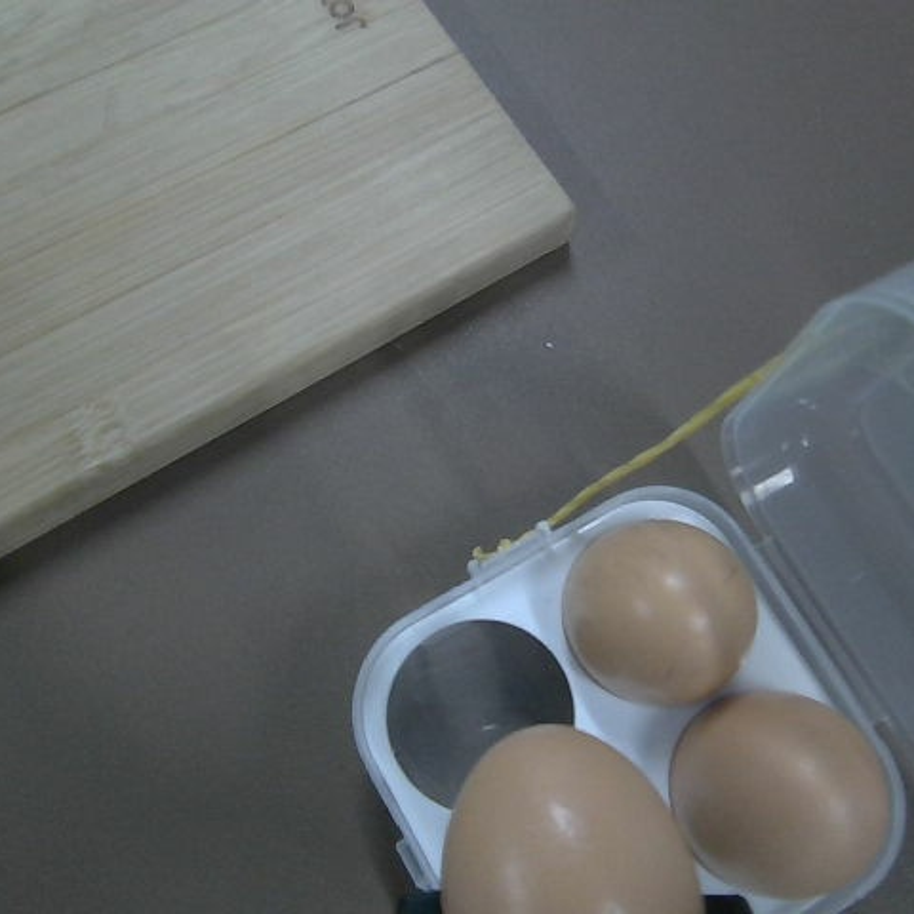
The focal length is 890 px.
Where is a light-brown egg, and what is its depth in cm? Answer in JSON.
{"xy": [558, 827], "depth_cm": 13.7}
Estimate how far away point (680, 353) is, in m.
0.263
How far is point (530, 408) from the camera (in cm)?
25.4
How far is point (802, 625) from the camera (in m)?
0.207
